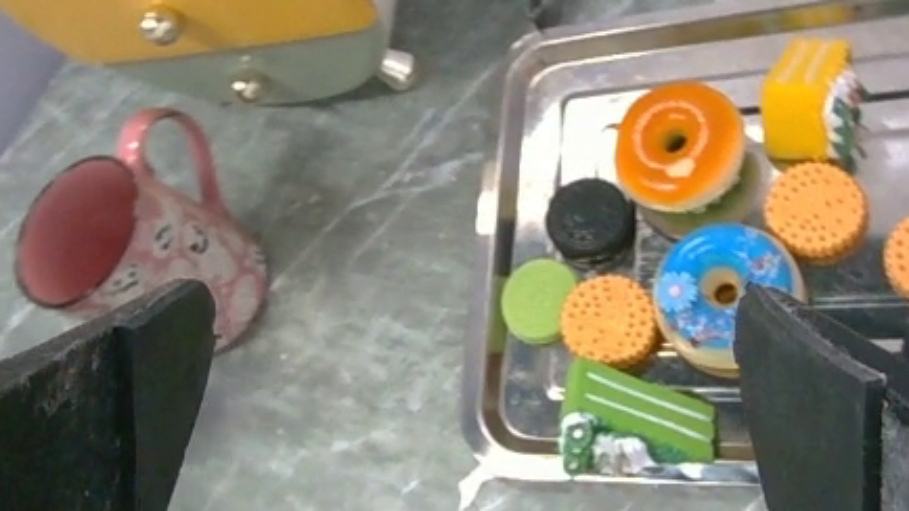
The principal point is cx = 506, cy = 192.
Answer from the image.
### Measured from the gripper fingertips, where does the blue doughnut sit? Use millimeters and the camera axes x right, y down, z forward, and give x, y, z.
(110, 12, 280)

